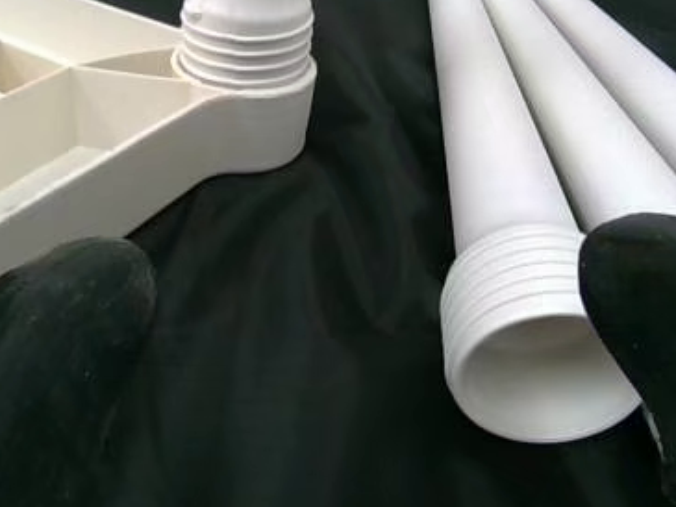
### How far does the camera sit from pixel [371, 474]?
Roughly 168 millimeters.

### Which is the more faraway one, pixel [267, 489] or pixel [141, 311]?
Pixel [267, 489].

### Please compute the straight-line distance between pixel [671, 341] and pixel [423, 408].
Roughly 105 millimeters.

### Say the depth of pixel [449, 465].
Roughly 171 millimeters.

### Give me the depth of pixel [191, 450].
Roughly 167 millimeters.

### I'd like the distance from the camera to pixel [423, 408].
Roughly 183 millimeters.

